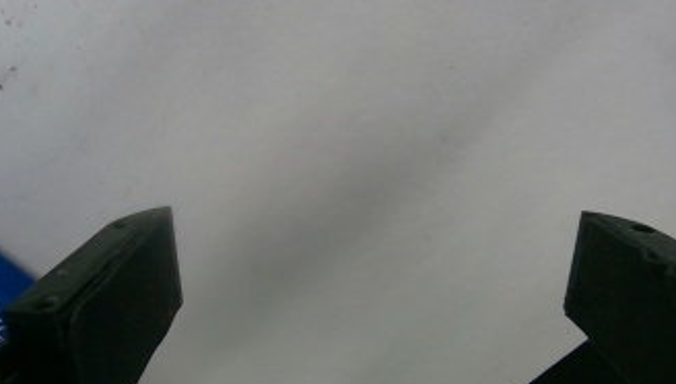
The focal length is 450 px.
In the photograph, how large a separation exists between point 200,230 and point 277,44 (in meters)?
0.071

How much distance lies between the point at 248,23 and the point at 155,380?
0.143 meters

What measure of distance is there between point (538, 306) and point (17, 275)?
196mm

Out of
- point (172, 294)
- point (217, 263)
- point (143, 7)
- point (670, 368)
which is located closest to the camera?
point (670, 368)

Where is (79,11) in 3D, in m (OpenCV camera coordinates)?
(-0.084, -0.058, 0.143)

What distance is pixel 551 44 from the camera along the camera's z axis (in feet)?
0.492

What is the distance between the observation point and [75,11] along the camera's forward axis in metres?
0.143

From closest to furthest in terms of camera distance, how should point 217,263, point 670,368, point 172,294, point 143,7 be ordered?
point 670,368
point 172,294
point 143,7
point 217,263

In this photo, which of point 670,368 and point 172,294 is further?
point 172,294

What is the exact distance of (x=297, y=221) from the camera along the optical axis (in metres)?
0.163

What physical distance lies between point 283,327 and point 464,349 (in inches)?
2.87

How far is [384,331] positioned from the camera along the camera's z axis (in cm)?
17.6

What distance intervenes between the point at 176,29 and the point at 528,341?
0.174 m

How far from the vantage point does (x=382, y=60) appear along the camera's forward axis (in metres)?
0.150

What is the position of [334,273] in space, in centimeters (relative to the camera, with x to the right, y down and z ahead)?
(-0.1, 3.1, 16.9)

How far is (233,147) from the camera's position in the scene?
0.155 metres

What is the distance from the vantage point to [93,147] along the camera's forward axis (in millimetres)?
154

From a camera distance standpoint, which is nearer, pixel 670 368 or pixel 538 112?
pixel 670 368

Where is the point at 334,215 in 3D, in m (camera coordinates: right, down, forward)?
(-0.001, 0.009, 0.163)

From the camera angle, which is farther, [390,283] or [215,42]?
[390,283]

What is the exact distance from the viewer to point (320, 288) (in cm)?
17.0

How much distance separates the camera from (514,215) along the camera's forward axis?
6.49 inches

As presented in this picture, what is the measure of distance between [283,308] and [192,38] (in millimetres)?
102
